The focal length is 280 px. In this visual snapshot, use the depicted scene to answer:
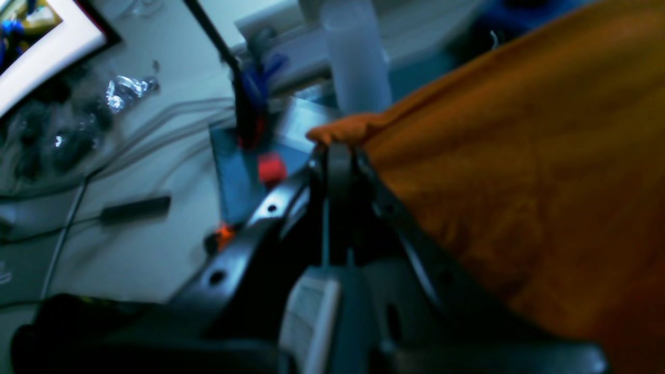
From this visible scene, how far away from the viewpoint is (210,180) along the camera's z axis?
447 mm

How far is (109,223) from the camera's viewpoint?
0.470m

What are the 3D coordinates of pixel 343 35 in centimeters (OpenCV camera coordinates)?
(0.6, -18.2, 33.0)

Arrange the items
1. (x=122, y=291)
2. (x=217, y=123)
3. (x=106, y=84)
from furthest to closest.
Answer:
(x=106, y=84) > (x=217, y=123) > (x=122, y=291)

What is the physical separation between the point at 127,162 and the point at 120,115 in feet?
0.516

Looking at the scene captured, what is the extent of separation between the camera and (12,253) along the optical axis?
502 millimetres

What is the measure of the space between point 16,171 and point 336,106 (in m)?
0.743

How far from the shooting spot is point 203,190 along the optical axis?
0.442 metres

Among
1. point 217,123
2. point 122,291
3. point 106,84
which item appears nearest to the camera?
point 122,291

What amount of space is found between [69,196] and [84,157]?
3.60 inches

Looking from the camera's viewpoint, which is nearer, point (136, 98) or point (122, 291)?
point (122, 291)

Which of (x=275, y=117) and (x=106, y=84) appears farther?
(x=106, y=84)

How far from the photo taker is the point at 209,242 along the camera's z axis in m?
0.381

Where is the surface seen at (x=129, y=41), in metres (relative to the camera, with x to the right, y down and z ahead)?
(-0.572, -0.407, 0.763)

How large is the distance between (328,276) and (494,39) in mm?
412

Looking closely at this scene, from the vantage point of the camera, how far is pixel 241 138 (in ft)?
1.442

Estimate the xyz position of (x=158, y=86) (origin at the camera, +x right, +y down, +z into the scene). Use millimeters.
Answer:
(-395, -228, 617)

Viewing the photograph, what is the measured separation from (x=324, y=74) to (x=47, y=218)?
1.908ft

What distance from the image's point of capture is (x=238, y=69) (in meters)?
0.406

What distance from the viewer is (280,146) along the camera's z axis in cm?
43.6

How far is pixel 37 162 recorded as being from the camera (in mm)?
615

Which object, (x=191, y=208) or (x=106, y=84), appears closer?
(x=191, y=208)

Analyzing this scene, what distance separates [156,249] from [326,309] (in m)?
0.282
